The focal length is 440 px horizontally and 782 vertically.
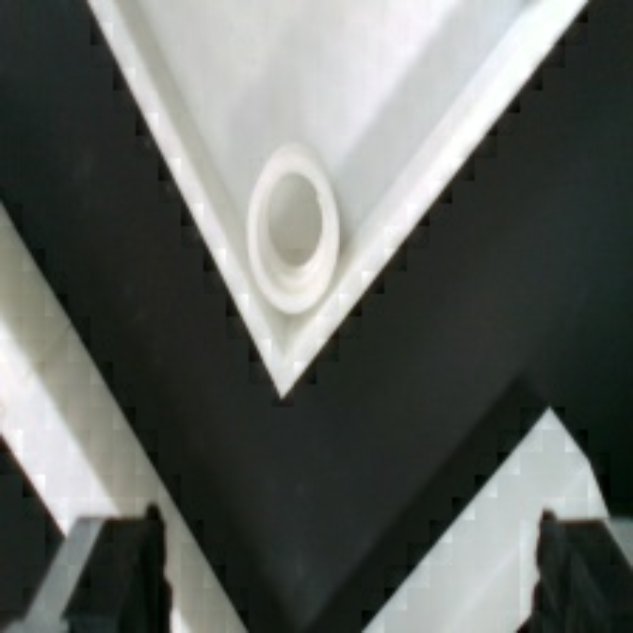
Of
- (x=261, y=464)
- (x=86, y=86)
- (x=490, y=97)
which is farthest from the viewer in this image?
(x=261, y=464)

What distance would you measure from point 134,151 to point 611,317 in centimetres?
20.4

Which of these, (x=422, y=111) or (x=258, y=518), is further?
(x=258, y=518)

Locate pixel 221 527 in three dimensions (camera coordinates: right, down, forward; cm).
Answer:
(-4.5, 5.5, 20.4)

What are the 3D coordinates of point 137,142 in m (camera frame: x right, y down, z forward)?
(-0.072, -0.037, 0.175)

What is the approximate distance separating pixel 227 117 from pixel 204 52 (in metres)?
0.01

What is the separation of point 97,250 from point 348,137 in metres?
0.10

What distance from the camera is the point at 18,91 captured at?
17.0 cm

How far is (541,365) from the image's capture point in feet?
0.65

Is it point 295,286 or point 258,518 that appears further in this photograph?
point 258,518

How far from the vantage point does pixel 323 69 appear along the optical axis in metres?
0.17

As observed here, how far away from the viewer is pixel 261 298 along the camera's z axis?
15.8cm

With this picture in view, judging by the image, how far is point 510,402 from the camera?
19.9cm

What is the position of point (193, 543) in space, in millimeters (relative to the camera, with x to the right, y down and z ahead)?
(-54, 56, 191)

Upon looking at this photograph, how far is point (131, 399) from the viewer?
0.19 metres

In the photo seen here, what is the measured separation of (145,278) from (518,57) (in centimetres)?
14.6

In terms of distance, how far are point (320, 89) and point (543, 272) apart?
0.10 metres

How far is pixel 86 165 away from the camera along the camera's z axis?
176mm

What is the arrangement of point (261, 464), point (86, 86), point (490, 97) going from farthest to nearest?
point (261, 464), point (86, 86), point (490, 97)

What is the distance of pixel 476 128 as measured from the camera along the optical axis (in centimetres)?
14.6

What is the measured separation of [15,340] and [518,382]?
0.20 metres

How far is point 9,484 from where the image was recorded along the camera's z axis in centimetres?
19.8
